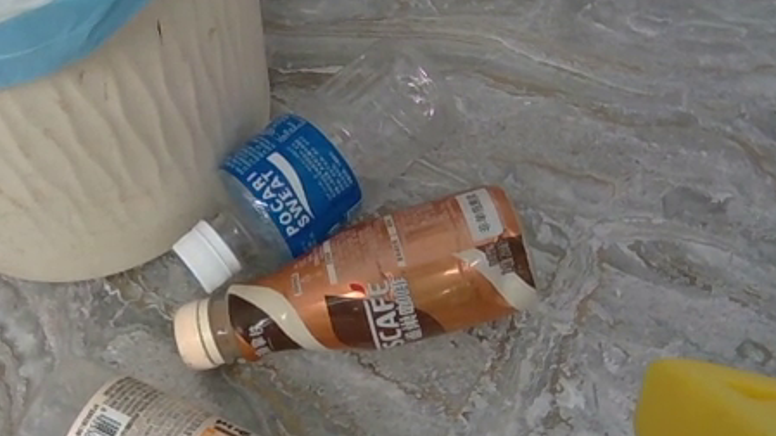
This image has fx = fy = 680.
Query: Does the brown coffee bottle at pixel x=375, y=289 measure less than 10 centimetres in width? Return a boolean.
Result: True
Query: Which direction in the image, down or up, should the brown coffee bottle at pixel x=375, y=289 be moved toward the blue-labelled bottle at pixel x=291, y=185?
Result: Up
